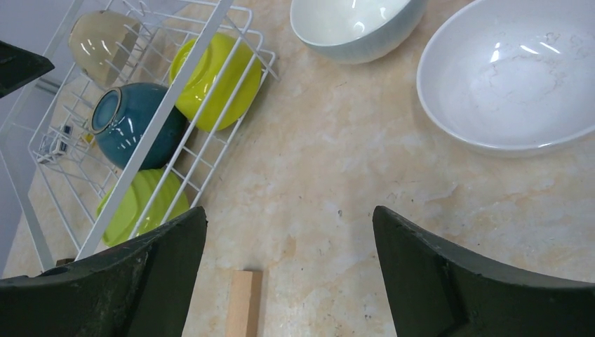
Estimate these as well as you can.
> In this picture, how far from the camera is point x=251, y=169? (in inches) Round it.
13
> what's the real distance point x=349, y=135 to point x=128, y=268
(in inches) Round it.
9
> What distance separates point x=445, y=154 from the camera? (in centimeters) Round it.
23
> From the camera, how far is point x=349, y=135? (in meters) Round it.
0.28
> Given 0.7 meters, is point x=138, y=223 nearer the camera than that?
Yes.
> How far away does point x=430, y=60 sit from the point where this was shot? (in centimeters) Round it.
21
